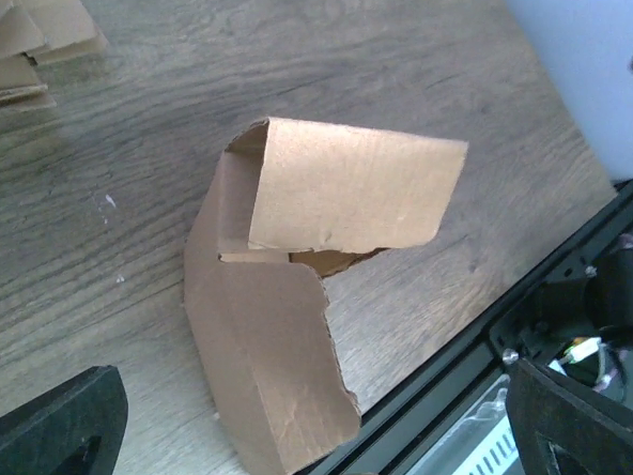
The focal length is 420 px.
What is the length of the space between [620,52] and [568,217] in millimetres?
253

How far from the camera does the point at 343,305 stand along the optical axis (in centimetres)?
38.8

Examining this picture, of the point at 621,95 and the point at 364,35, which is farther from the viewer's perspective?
the point at 621,95

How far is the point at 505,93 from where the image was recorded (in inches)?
21.96

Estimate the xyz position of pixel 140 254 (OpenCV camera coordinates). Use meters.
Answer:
(-0.139, 0.013, 0.329)

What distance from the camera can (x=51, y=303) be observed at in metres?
0.297

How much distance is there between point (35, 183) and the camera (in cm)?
31.1

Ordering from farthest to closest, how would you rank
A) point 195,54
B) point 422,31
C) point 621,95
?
point 621,95, point 422,31, point 195,54

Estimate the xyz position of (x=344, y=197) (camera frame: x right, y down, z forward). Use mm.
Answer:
(11, -15, 160)

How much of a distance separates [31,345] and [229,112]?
9.69 inches

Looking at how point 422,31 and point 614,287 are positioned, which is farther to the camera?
point 422,31

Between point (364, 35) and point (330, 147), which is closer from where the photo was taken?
point (330, 147)

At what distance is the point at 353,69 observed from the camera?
0.464 meters

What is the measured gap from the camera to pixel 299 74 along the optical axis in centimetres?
43.3

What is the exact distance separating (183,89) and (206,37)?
0.211 feet

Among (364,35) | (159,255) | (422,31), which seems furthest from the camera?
(422,31)

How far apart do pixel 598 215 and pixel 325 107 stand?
41.6 centimetres

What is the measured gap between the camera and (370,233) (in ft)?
0.572

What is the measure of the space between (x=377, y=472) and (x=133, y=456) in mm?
200

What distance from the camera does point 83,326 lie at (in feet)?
0.988

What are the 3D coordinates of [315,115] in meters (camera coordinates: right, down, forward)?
(-0.001, -0.125, 0.428)

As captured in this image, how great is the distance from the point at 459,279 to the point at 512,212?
128mm

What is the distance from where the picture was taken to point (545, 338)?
1.494ft
